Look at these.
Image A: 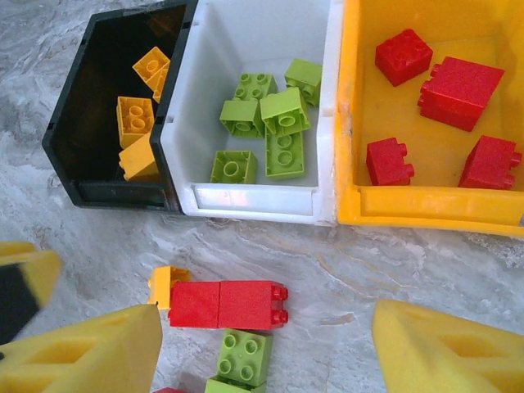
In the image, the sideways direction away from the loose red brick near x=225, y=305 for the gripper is right.
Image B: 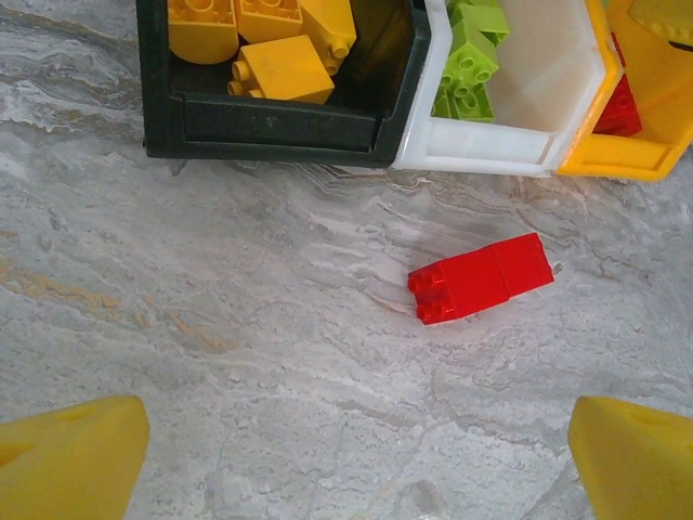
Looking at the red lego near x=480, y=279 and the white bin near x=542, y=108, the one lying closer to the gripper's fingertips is the red lego.
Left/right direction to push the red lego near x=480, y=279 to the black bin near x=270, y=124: left.
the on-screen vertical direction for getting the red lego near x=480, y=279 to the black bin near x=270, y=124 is up
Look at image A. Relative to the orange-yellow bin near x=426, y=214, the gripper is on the left.
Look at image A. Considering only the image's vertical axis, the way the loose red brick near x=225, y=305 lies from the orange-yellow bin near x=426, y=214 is down.
